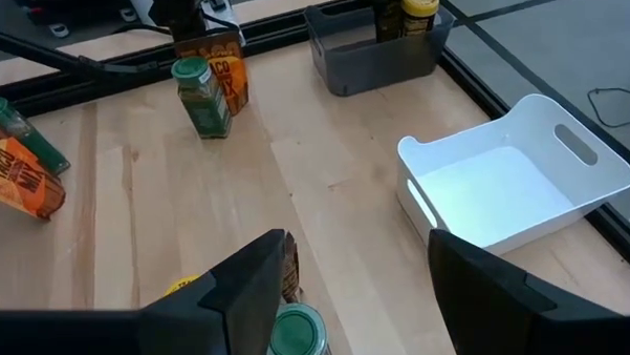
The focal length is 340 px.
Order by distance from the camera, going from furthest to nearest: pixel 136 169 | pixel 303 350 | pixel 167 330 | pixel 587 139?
pixel 136 169 > pixel 587 139 > pixel 303 350 > pixel 167 330

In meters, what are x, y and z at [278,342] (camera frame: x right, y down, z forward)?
(-0.024, 0.110, 0.225)

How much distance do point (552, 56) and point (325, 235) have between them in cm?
207.8

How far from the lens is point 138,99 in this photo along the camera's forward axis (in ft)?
1.81

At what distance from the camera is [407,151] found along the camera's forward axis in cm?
36.8

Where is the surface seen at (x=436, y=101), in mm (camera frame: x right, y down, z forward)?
(180, -112, 498)

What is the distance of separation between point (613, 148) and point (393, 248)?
162.5cm

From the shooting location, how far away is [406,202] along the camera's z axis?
379 mm

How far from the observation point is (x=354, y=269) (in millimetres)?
360

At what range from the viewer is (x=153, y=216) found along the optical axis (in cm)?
41.8

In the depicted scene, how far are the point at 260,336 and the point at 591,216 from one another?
0.43 metres

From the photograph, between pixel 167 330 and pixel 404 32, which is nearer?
pixel 167 330

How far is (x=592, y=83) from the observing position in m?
1.68

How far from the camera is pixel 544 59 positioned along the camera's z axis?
1.82m

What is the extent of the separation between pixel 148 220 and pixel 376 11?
0.41m

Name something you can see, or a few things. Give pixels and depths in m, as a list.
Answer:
- green-lidded jar (297, 339): 0.225 m

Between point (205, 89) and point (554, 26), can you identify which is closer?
point (205, 89)

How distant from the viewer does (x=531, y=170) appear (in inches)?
15.97
